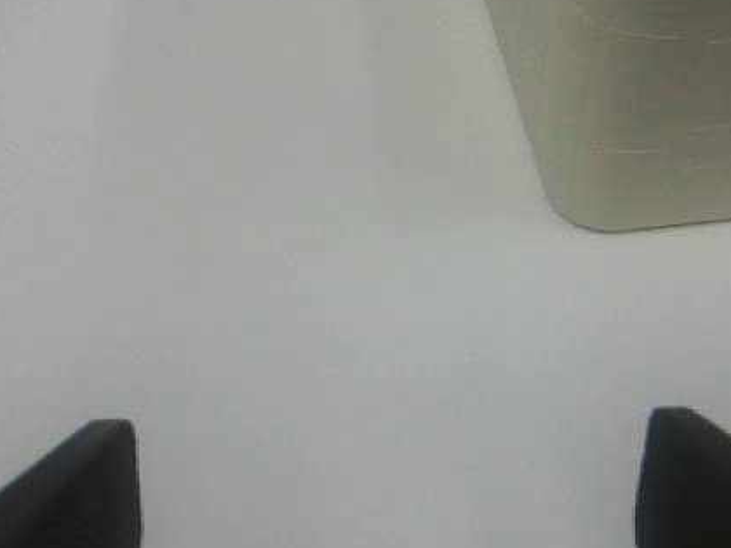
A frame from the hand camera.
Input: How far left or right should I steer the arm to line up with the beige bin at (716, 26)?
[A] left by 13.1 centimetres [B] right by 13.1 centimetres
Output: B
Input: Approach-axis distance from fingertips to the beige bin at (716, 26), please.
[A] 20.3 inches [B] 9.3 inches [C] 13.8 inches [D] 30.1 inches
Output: B
